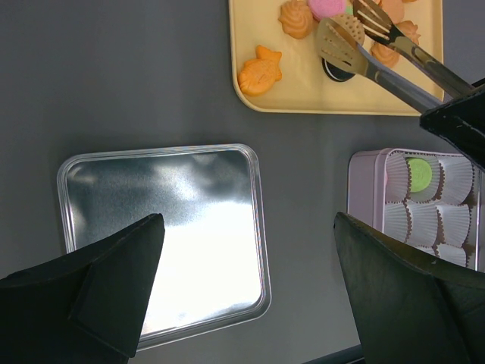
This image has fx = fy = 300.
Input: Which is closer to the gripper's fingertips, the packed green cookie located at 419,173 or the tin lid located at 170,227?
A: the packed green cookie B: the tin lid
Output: B
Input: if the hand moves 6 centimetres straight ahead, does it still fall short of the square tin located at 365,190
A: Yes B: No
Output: A
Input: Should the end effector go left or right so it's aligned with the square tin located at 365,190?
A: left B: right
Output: B
